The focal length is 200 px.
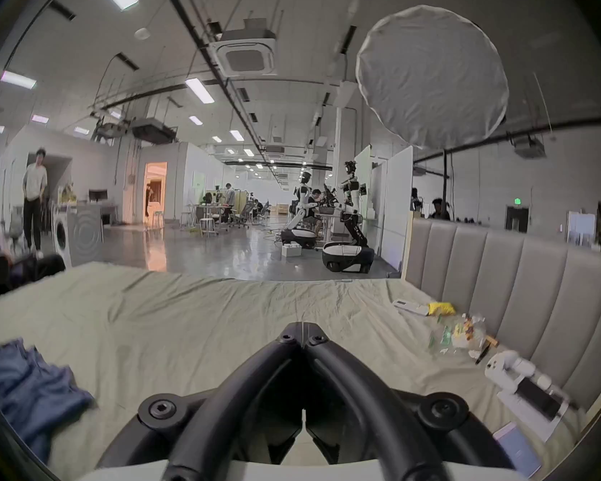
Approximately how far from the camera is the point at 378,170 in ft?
12.012

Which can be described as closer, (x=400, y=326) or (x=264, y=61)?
(x=400, y=326)

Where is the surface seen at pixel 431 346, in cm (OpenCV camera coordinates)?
(36.7, 30.2, 45.0)

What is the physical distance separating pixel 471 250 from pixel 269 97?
7.448 m

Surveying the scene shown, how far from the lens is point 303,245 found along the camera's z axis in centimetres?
397.9

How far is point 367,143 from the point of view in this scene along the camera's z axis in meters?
5.645

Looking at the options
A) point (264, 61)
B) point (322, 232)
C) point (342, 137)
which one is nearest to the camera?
point (264, 61)

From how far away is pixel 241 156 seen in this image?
719.2 centimetres

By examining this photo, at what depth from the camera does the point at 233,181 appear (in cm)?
704.9

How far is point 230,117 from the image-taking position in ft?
20.267

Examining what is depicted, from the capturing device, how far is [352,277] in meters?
2.501

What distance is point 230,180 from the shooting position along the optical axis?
7048mm

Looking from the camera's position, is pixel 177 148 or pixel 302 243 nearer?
pixel 302 243

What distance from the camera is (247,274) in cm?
262.4

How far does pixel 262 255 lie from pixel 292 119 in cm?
595.3

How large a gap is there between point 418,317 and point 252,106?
8.076 m

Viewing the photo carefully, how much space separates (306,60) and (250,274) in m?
5.489

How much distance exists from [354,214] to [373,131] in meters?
4.822

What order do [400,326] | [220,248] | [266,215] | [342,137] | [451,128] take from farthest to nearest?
1. [266,215]
2. [342,137]
3. [220,248]
4. [451,128]
5. [400,326]

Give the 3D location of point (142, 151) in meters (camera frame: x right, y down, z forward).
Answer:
(-5.843, -3.255, 5.577)

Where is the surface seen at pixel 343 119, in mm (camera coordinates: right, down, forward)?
(1301, -3710, 5452)

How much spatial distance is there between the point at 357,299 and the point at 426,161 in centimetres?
964.7

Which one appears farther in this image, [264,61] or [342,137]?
[342,137]
